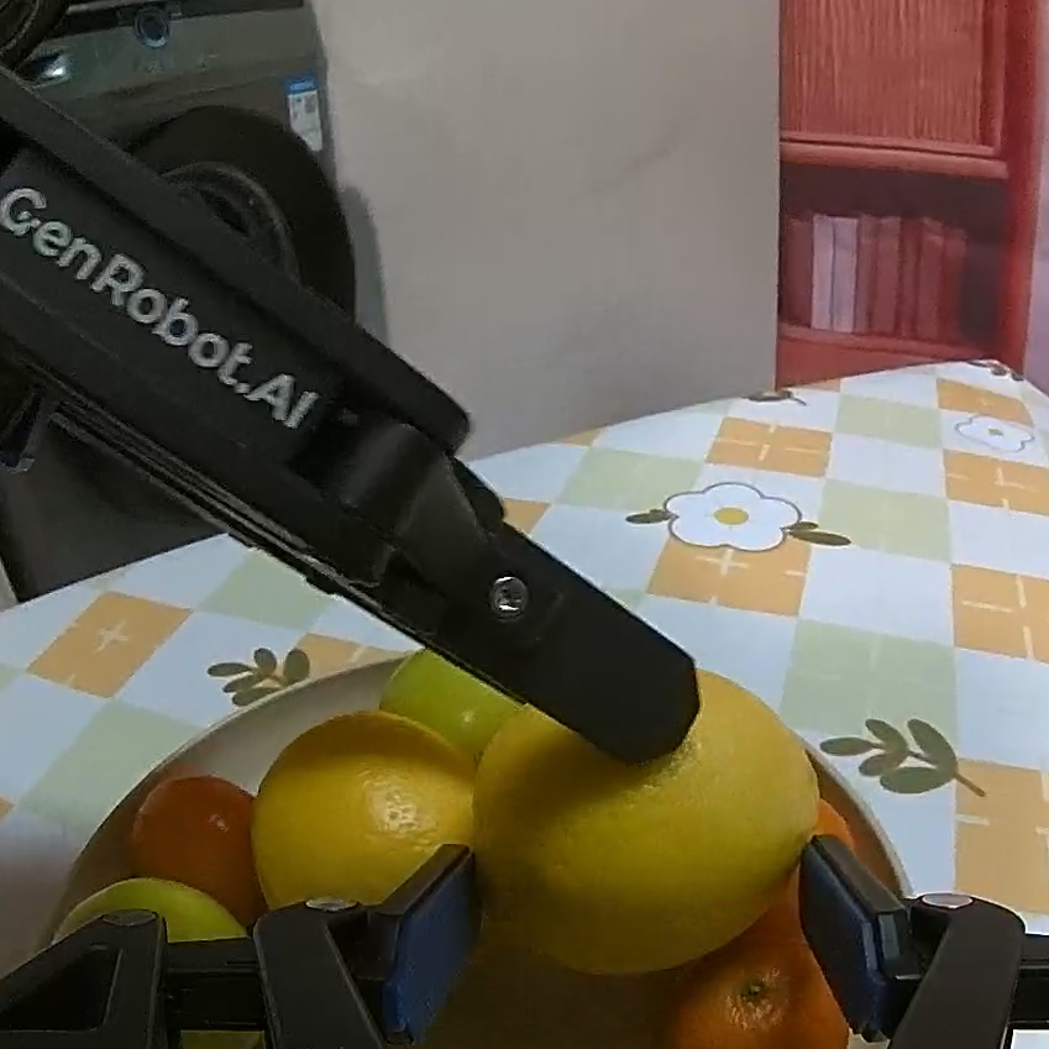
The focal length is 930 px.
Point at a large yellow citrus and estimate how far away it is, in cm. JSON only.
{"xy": [609, 864], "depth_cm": 12.3}
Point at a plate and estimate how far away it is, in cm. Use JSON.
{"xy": [528, 1037], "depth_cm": 18.6}
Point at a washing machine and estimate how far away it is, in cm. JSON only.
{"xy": [204, 84], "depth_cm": 80.6}
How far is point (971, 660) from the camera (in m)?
0.297
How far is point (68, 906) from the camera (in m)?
0.184
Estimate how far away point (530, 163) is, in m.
1.024
